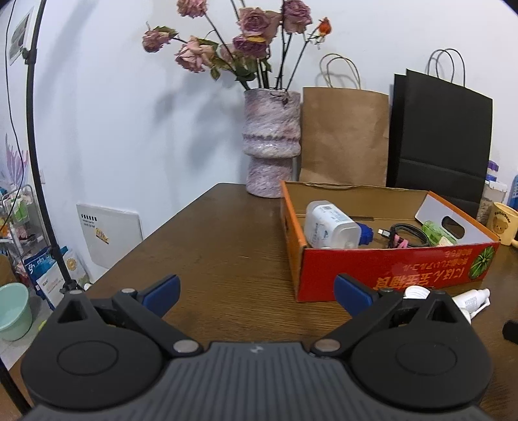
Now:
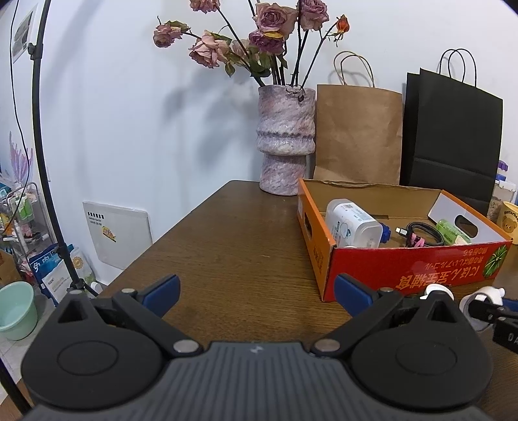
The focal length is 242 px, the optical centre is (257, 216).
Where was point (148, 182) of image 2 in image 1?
[139, 184]
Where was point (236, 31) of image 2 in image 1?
[222, 36]
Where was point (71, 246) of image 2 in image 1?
[65, 248]
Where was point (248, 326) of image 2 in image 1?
[221, 324]
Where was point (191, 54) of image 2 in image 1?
[177, 59]
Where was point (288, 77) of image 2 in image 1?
[273, 80]
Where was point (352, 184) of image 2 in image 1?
[335, 185]
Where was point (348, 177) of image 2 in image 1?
[334, 180]
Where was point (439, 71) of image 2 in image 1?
[427, 72]
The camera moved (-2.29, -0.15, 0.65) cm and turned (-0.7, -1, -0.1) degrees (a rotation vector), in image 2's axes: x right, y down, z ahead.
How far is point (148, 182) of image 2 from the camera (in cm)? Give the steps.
Match in image 1: (139, 184)
Lens distortion: too large to triangulate
Depth by eye ≈ 77.0 cm
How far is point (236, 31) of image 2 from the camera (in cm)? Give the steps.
Match in image 1: (222, 36)
Lens distortion: too large to triangulate
Depth by eye ≈ 50.2 cm
